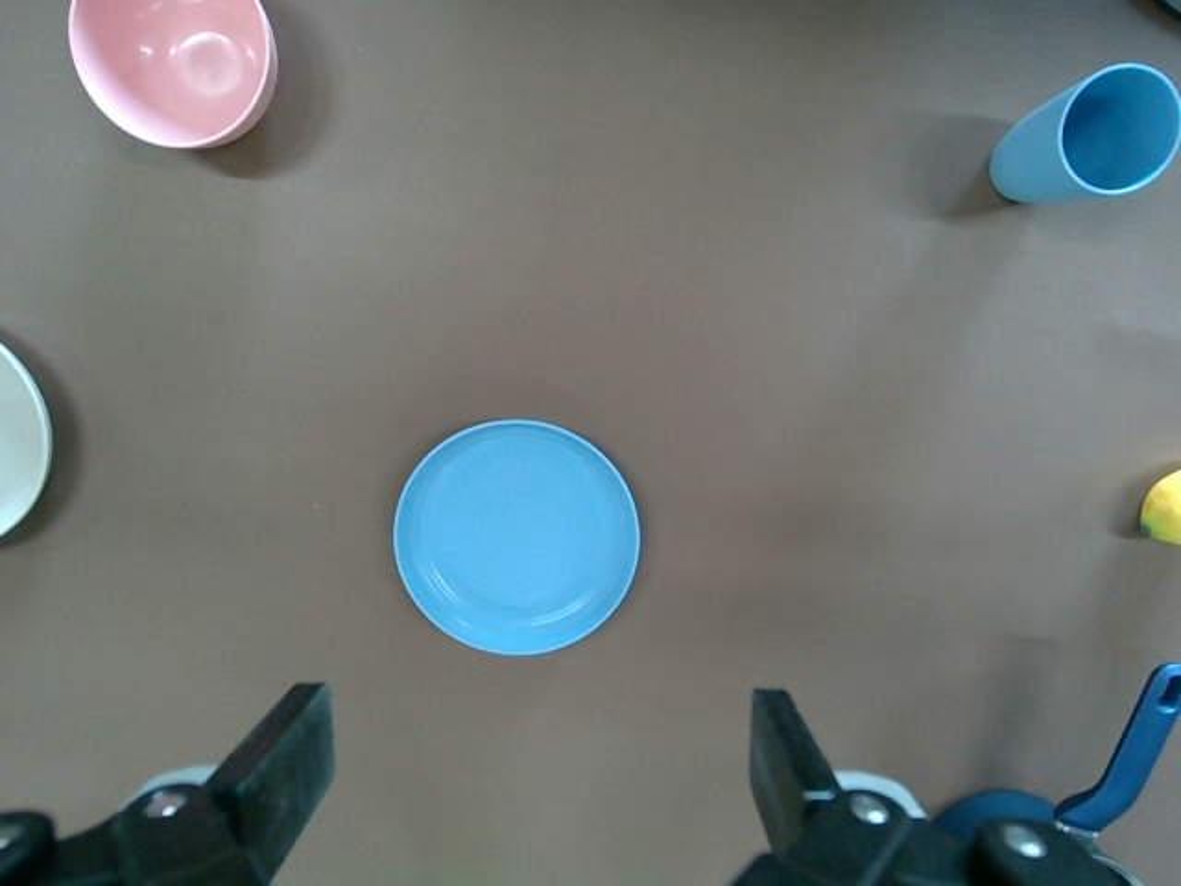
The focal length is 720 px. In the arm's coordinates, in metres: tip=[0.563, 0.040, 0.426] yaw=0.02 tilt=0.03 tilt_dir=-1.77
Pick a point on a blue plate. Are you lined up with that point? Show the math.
Blue plate: at (513, 521)
Going straight down, the gripper lands at: (580, 443)
Gap right in the picture ≈ -0.057 m
Gap up in the picture ≈ -0.067 m
Picture right, in the arm's axes = (cos(yaw), sin(yaw)) = (cos(0.02), sin(0.02)) = (1.000, 0.020)
Picture up, in the arm's axes = (-sin(yaw), cos(yaw)) = (-0.020, 1.000)
Move = gap right × picture right + gap up × picture up = -0.057 × (1.000, 0.020) + (-0.067) × (-0.020, 1.000) = (-0.056, -0.068) m
Target = tip + move = (0.563, 0.040) + (-0.056, -0.068) = (0.507, -0.028) m
Distance to move = √((-0.056)² + (-0.068)²) = 0.088 m
Lined up (within 0.02 m)? 0.088 ≥ 0.02, so no
